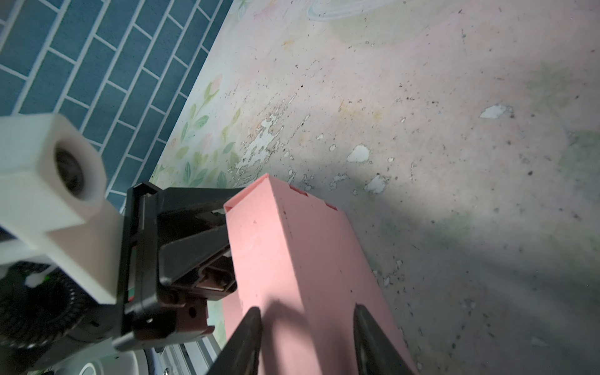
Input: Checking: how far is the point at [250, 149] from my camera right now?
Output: 12 inches, roughly.
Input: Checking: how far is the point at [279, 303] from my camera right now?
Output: 4 inches, roughly.
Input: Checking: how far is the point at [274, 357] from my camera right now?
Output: 3 inches, roughly.
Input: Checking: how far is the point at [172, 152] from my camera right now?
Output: 19 inches, roughly.
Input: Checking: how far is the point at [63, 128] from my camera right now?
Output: 3 inches, roughly.
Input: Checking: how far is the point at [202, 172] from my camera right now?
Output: 15 inches, roughly.
